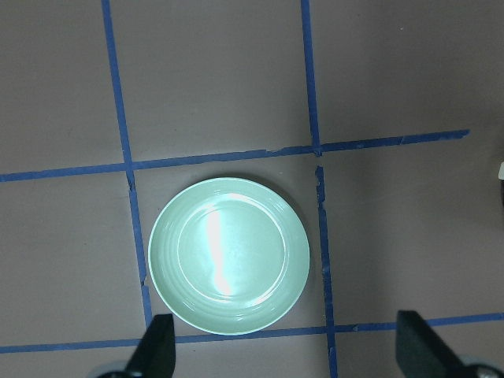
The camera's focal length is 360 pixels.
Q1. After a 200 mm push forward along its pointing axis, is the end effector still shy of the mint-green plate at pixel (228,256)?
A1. yes

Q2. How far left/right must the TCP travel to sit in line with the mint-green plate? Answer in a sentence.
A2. The off-center distance of the mint-green plate from the gripper centerline is 46 mm left.

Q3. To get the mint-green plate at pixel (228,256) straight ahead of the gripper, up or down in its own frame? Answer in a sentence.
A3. To aim directly at the mint-green plate at pixel (228,256), the end effector must shift, in its own frame, down.

